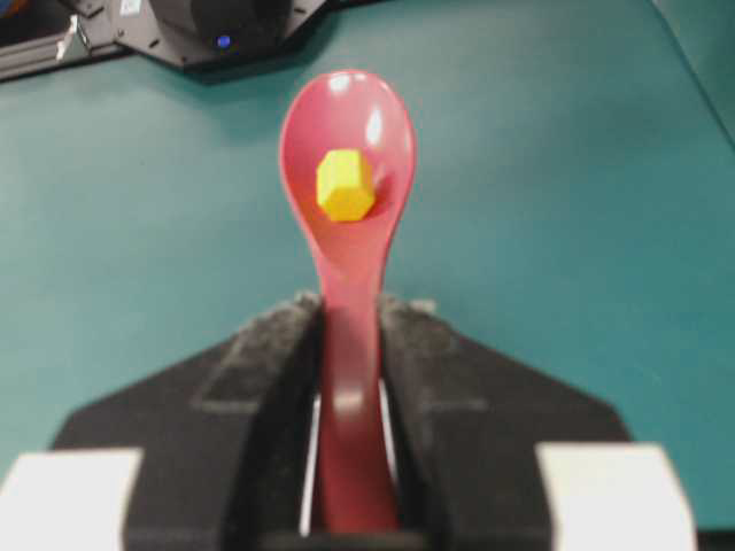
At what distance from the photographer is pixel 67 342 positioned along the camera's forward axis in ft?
1.638

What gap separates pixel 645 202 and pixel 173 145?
1.163 ft

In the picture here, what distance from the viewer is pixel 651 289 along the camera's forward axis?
0.467m

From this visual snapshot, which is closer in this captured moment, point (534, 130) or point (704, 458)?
point (704, 458)

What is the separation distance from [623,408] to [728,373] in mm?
65

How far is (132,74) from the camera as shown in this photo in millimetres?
641

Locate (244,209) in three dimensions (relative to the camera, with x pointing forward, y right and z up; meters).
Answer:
(0.543, -0.087, 0.056)

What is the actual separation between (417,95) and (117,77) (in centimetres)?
26.1

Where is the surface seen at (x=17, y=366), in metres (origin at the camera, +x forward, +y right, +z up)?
(0.494, -0.229, -0.053)

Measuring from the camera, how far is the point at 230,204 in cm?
54.7

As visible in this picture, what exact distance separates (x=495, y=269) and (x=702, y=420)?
0.152 meters

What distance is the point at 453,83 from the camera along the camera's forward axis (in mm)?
587

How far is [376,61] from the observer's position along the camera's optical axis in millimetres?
612

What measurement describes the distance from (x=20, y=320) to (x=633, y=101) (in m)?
0.468

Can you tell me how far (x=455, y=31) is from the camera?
620 millimetres

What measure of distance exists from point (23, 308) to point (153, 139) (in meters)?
0.167

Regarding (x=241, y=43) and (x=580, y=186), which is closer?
(x=580, y=186)

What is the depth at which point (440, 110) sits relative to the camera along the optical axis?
22.54 inches

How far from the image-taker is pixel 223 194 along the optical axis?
0.554 m

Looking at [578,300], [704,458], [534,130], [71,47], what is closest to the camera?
[704,458]

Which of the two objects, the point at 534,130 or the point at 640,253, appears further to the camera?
the point at 534,130

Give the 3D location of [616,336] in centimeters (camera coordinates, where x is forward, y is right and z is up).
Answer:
(45.2, 15.3, -3.1)

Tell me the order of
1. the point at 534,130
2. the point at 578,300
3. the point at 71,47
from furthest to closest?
the point at 71,47 > the point at 534,130 > the point at 578,300
